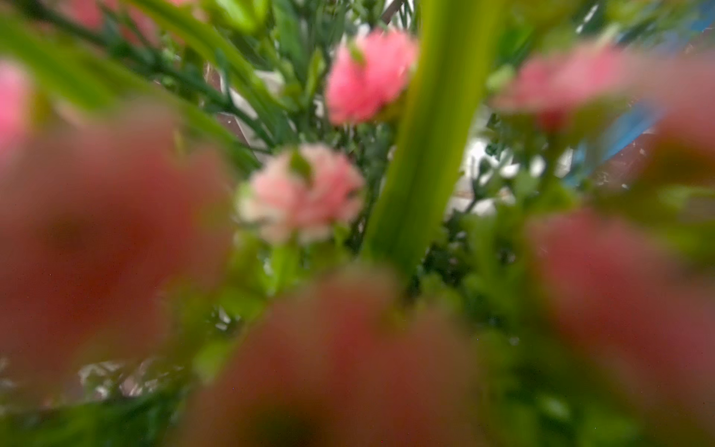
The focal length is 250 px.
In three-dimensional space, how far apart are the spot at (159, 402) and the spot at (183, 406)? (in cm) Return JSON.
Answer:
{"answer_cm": 5.5}
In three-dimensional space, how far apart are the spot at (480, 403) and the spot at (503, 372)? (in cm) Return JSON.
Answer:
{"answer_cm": 2.9}
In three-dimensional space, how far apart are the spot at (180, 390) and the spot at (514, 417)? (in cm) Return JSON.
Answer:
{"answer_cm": 12.5}
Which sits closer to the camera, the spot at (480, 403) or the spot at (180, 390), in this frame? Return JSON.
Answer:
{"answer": "spot at (480, 403)"}
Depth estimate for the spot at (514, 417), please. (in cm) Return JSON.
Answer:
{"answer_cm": 7.7}
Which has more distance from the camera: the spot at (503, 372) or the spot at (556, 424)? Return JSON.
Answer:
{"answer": "spot at (503, 372)"}
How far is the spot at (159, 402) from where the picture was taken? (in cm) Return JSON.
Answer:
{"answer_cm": 10.6}
